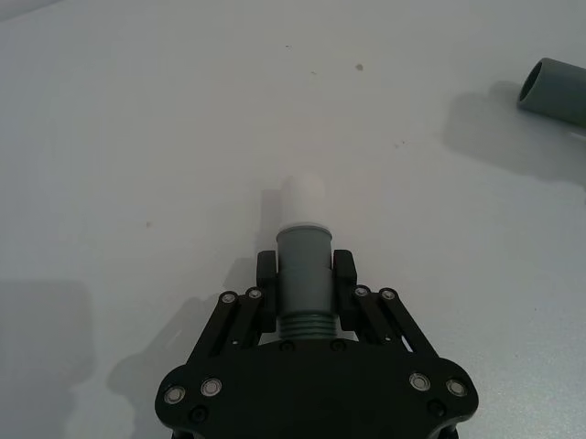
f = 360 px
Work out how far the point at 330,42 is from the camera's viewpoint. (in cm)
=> about 25.0 centimeters
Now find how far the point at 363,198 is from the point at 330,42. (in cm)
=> about 13.1 centimeters
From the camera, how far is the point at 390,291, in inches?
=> about 5.8 inches
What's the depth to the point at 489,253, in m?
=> about 0.181 meters
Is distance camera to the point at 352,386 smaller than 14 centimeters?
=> yes
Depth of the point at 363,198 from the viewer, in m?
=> about 0.186 meters
